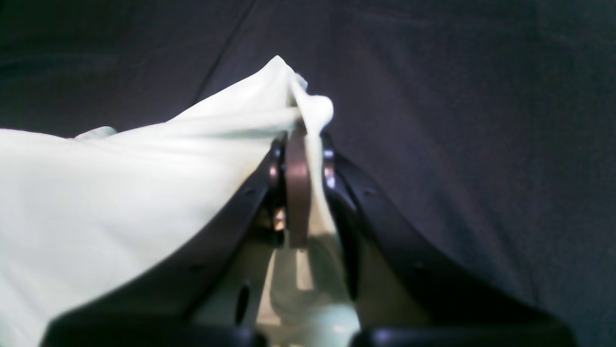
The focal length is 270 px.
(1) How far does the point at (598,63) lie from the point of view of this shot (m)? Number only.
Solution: 0.190
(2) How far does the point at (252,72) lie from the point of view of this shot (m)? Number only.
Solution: 0.230
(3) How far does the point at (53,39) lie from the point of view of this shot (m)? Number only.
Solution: 0.269
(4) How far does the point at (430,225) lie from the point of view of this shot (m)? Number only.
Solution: 0.191
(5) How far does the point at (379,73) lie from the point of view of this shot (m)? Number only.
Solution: 0.213
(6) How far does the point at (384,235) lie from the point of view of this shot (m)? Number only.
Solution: 0.067
